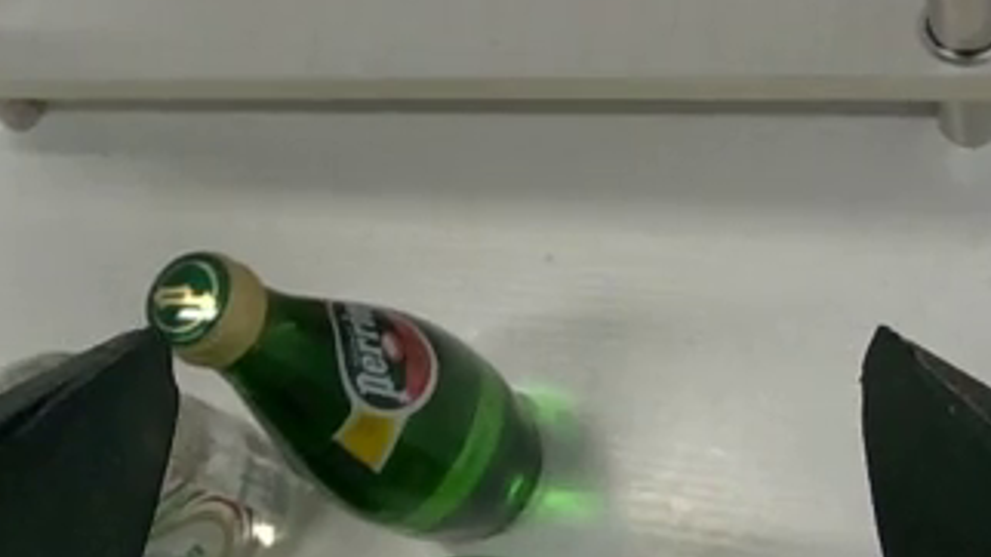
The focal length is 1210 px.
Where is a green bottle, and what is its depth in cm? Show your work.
Location: (389, 413)
Opposite edges: (292, 456), (399, 313)
Size in the image = sqrt((399 - 292)**2 + (456 - 313)**2) = 179 px
True size ~ 5.3 cm
Distance = focal length * true size / size in the image = 1210 * 5.3 / 179 = 35.8 cm
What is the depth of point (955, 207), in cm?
43.9
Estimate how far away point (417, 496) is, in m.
0.380
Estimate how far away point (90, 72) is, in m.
0.518
